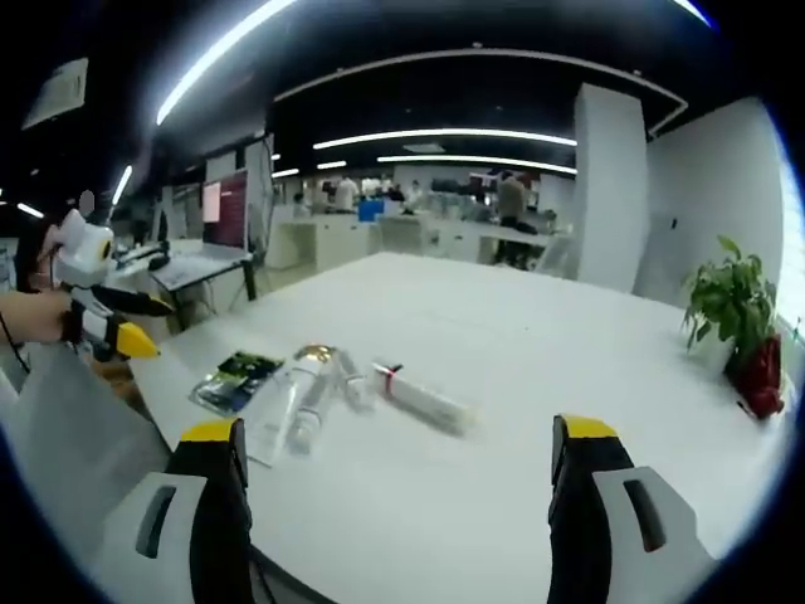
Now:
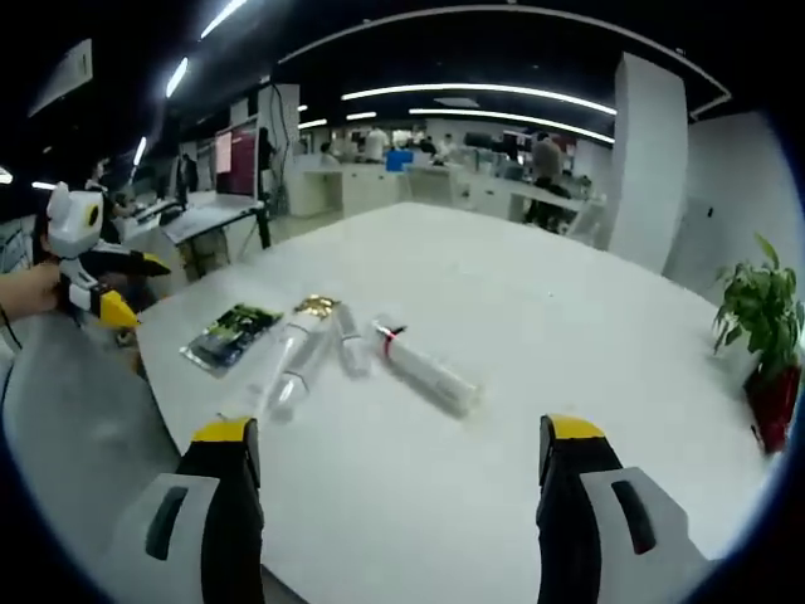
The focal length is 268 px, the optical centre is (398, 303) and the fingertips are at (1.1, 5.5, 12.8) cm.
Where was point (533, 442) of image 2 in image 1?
[539, 448]
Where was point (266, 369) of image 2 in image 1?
[277, 409]
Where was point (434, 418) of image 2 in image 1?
[436, 442]
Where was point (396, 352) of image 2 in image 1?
[397, 388]
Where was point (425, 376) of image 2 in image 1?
[425, 406]
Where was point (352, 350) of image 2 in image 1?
[357, 389]
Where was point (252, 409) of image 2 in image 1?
[269, 445]
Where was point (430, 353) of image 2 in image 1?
[427, 386]
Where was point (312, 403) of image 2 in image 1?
[324, 437]
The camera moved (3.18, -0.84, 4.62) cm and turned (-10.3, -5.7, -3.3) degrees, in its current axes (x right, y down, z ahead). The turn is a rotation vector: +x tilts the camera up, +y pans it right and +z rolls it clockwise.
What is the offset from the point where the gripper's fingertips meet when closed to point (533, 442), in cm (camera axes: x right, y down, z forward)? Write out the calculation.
Match in image 1: (539, 448)
Lens distortion: too large to triangulate
Depth ≈ 23.3 cm
Right of the camera ≈ 14.7 cm
Down from the camera ≈ 15.0 cm
Offset = (right, down, depth) - fingertips = (14.7, 15.0, 23.3) - (1.1, 5.5, 12.8) = (13.6, 9.5, 10.5) cm
If I closed now, would that point be between the fingertips? no
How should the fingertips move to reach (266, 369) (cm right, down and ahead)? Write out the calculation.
Match in image 1: (277, 409)
Lens distortion: noticeable, but triangulation still works here
Without the rotation = (277, 409) rotated by (10.3, 5.7, 3.3) degrees = (309, 348)
Disparity in x = 309 - 266 = 43 px
Pixels from centre = 309 - 398 = -89 px
Depth = (focal length · move right - pixels from centre · move ahead) / disparity = (268 · 3.18 - (-89) · 4.62) / 43 = (852.24 - (-411.18)) / 43 = 1263.42 / 43 = 29.4 cm
Right of the camera ≈ -16.3 cm
Down from the camera ≈ 8.1 cm
Offset = (right, down, depth) - fingertips = (-16.3, 8.1, 29.4) - (1.1, 5.5, 12.8) = (-17.4, 2.6, 16.6) cm
If I closed now, would that point be between the fingertips? no
